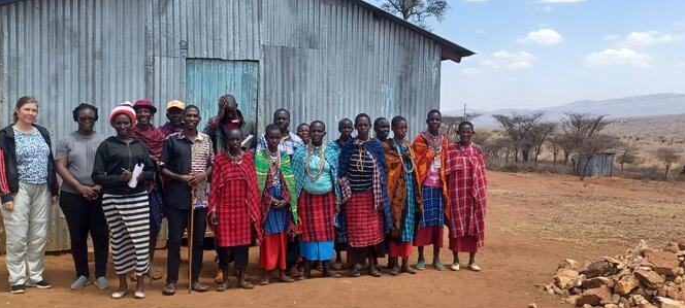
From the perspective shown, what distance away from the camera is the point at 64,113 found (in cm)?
630

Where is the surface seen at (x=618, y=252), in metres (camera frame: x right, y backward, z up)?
(3.94, -7.55, -1.41)

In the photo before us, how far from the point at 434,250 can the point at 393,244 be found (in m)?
0.60

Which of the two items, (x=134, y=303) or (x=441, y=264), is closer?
(x=134, y=303)

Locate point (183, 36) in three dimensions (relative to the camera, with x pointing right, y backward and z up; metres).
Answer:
(-2.01, -6.69, 1.49)

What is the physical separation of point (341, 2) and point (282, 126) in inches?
111

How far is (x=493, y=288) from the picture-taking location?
5402 mm

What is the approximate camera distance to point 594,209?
38.4 ft

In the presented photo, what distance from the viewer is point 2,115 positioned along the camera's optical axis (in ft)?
19.9

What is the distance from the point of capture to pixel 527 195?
1405 centimetres

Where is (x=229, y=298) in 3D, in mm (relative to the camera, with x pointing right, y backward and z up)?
(-993, -4665, -1271)

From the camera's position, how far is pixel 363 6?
7.35 m

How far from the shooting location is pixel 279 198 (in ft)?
16.6

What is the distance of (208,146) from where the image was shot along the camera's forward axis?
484 cm

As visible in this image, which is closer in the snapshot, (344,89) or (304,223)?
(304,223)

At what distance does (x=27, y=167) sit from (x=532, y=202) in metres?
10.9

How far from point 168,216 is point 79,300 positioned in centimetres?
100

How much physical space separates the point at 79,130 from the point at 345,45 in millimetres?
3766

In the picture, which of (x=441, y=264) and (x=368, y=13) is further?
(x=368, y=13)

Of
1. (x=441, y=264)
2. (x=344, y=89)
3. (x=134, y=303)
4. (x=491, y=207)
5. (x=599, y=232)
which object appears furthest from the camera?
(x=491, y=207)

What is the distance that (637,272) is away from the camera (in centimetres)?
493

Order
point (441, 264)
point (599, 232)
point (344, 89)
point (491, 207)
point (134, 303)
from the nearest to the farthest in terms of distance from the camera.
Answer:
point (134, 303) → point (441, 264) → point (344, 89) → point (599, 232) → point (491, 207)

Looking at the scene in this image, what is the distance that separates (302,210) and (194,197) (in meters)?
1.06
